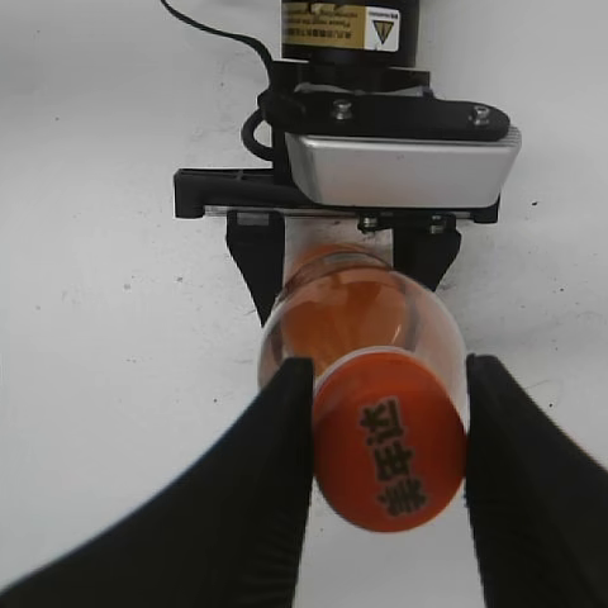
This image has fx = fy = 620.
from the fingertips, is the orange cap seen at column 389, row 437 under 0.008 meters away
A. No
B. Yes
A
